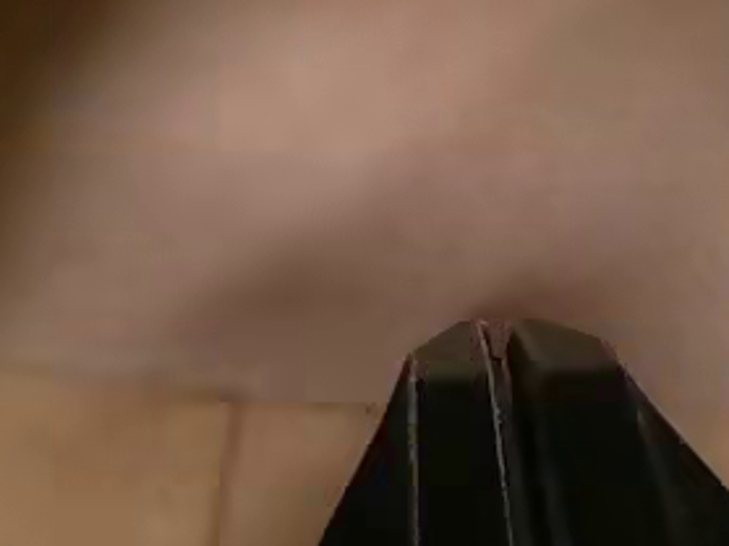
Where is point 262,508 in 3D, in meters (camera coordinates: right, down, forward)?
(-0.010, 0.023, 0.099)

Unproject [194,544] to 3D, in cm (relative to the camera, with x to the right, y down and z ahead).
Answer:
(-1.6, 2.6, 9.8)

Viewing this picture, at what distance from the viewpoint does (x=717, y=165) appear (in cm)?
12.1

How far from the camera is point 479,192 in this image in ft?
0.392

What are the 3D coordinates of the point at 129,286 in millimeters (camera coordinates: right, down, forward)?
(-26, 1, 114)

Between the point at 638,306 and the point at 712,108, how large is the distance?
3.0 centimetres

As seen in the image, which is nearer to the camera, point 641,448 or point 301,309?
point 641,448

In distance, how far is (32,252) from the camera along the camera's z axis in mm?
117

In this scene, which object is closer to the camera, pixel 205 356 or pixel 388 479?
pixel 388 479

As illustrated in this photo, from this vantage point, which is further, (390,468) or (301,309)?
(301,309)

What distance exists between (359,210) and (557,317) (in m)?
0.026

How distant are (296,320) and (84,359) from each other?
2.3 cm

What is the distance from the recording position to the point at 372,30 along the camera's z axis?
0.132 m

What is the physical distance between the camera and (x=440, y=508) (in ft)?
0.226

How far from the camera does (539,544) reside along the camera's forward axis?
0.221 feet

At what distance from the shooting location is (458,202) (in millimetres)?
119

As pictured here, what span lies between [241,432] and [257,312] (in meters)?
0.014

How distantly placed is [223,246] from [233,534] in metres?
0.034

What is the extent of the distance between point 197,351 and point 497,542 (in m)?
0.051

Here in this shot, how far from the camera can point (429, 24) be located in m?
0.132

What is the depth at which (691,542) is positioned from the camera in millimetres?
67
